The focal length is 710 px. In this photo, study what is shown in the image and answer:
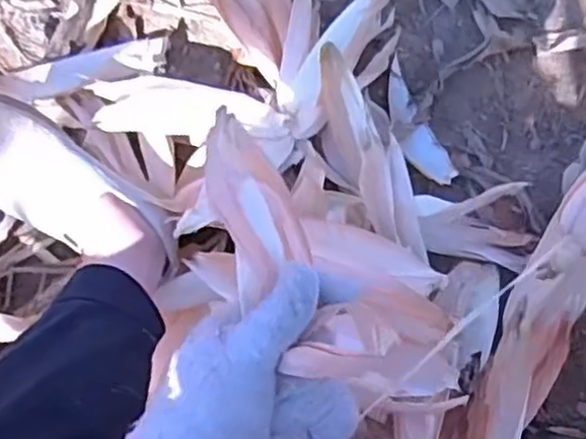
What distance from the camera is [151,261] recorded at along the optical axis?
2.296ft

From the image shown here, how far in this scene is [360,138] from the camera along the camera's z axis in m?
0.751

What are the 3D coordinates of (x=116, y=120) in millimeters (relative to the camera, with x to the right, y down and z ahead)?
(-172, -97, 758)

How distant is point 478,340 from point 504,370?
1.65 inches

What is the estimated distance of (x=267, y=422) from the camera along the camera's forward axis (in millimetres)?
343

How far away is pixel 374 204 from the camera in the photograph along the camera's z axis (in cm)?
75.8

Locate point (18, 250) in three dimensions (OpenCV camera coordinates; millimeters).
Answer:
(-303, 38, 859)

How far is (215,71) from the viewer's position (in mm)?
929

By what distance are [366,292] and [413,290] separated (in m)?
0.049

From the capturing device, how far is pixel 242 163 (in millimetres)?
392

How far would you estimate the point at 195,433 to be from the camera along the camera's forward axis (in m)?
0.318

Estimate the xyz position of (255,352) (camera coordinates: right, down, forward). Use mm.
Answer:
(-16, 63, 335)

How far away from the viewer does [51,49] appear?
3.023ft

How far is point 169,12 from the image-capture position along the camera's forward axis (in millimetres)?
961
